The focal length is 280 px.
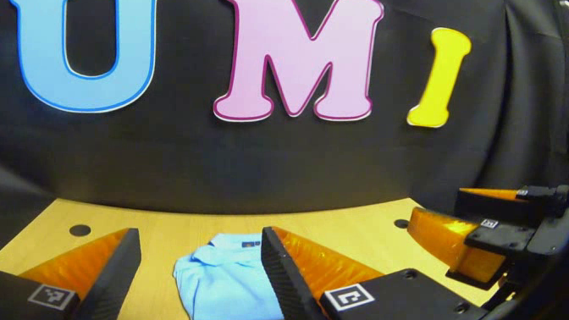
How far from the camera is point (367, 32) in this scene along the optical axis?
49.6cm

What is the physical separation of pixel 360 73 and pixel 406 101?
160 millimetres

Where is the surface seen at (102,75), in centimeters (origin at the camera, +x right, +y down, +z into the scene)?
(-32.0, -16.3, 37.8)

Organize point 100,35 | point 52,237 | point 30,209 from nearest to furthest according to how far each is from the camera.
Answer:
point 100,35
point 52,237
point 30,209

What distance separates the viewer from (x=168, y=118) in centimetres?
46.7

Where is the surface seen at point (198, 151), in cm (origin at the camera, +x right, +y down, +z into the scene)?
(-17.3, -1.8, 52.8)

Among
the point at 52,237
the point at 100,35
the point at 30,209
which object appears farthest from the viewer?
the point at 30,209

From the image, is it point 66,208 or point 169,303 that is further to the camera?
point 66,208

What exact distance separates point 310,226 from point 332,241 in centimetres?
8.2

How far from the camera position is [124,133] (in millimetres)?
460

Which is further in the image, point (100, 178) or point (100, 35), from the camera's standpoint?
point (100, 178)

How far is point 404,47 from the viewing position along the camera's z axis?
0.538m

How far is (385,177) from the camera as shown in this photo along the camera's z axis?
71.3cm

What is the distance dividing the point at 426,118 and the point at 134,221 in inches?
31.21

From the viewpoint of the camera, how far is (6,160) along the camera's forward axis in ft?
1.312

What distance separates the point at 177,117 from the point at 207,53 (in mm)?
148

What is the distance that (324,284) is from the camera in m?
0.097

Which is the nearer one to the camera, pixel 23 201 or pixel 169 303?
pixel 169 303

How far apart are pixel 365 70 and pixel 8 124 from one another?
0.800 metres

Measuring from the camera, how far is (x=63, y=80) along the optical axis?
0.353m

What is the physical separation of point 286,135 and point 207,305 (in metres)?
0.396

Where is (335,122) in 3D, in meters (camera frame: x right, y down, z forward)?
(0.113, -0.087, 0.576)

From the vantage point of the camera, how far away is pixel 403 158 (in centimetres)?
69.3
